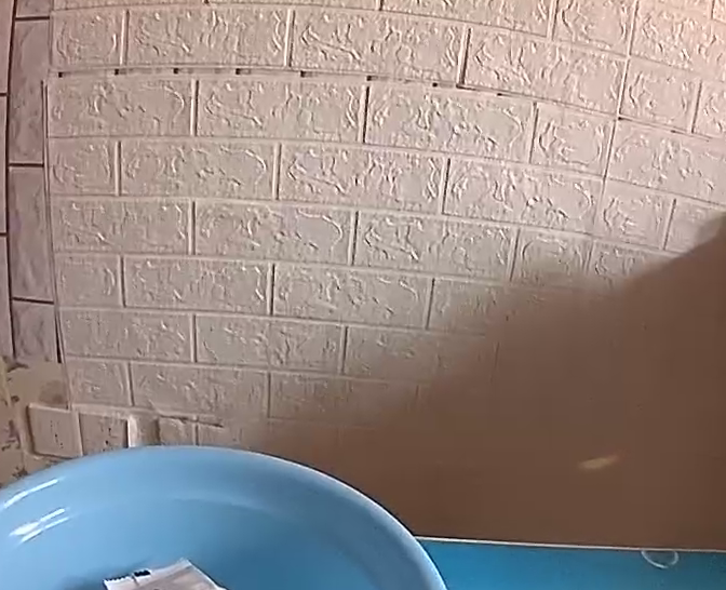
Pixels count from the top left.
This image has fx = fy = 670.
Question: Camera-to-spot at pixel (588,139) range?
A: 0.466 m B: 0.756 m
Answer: B

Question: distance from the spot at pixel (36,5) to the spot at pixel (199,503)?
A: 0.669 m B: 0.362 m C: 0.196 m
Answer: A

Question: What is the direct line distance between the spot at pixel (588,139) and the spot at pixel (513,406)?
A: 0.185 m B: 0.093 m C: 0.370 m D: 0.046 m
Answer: C

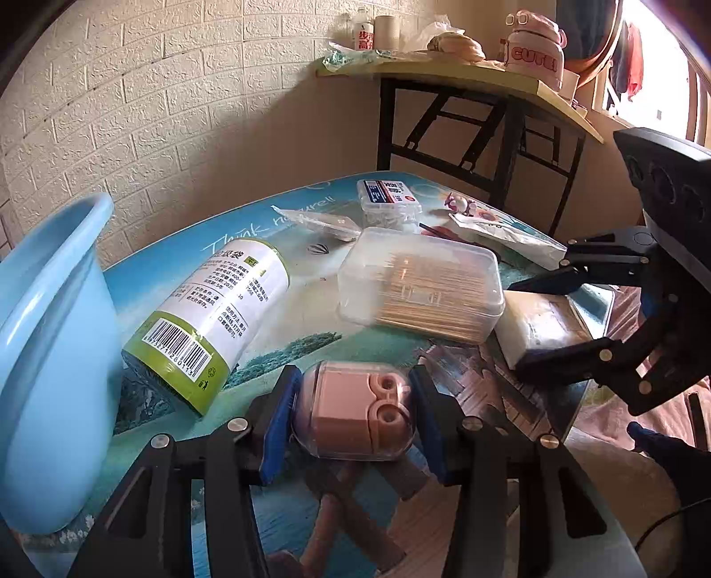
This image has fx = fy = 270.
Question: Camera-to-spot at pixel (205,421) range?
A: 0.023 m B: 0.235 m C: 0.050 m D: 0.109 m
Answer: D

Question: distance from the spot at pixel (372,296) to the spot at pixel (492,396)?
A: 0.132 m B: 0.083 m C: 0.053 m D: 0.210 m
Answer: B

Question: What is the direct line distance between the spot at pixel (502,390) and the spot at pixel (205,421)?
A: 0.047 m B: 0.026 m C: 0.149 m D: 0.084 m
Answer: C

